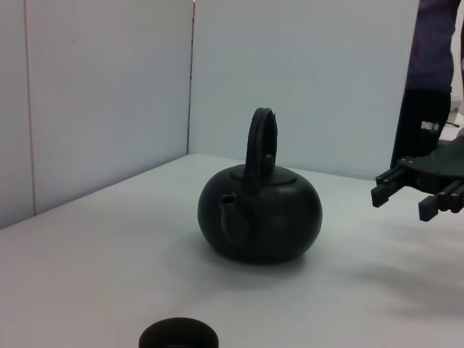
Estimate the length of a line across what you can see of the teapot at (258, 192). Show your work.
Actual size ≈ 11.6 cm
Edges: (199, 225), (295, 173)
Size in the image = sqrt((295 - 199)^2 + (225 - 173)^2) = 109 px
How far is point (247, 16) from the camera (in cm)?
82.8
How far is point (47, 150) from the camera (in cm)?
57.3
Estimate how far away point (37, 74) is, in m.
0.534
